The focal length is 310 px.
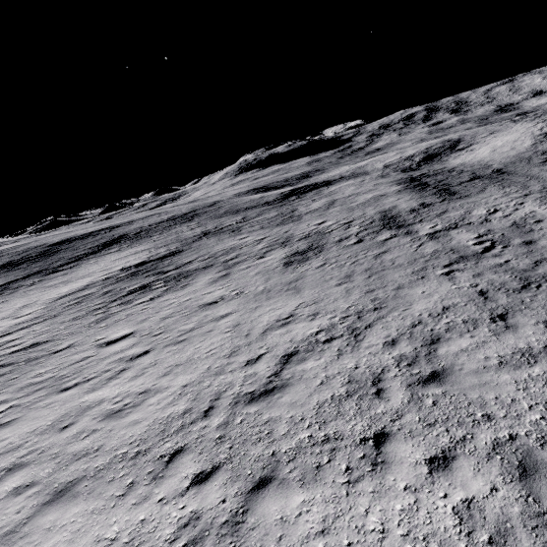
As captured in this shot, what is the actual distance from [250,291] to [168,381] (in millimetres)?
7622

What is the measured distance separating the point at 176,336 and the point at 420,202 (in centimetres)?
2282

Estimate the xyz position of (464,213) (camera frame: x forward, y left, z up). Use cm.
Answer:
(2052, -1276, 397)

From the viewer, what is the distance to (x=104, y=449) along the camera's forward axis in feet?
24.2

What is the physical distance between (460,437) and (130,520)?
576cm

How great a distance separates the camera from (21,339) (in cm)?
1871

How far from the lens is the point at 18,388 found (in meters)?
12.2

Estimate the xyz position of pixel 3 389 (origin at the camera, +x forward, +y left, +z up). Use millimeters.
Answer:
(12404, 10295, -4405)

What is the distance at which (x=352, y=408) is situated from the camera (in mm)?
6714

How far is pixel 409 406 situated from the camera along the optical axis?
6.39 meters

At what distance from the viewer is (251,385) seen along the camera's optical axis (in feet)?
28.0

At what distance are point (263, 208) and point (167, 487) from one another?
140 feet

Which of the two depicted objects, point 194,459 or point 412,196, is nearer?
point 194,459

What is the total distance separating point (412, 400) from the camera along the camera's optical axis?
6526mm

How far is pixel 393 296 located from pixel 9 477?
12019 millimetres

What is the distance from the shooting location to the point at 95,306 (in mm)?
21902

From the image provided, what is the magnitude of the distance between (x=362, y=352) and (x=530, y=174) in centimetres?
2916

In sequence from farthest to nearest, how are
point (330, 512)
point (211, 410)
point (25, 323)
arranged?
point (25, 323) → point (211, 410) → point (330, 512)

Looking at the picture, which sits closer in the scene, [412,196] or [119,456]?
[119,456]

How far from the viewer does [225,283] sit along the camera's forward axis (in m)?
19.4

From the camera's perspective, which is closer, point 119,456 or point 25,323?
point 119,456

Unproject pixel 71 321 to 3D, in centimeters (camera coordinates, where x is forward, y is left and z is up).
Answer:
(1989, 1246, -293)

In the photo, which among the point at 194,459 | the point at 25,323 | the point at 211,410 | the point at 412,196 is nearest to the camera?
the point at 194,459
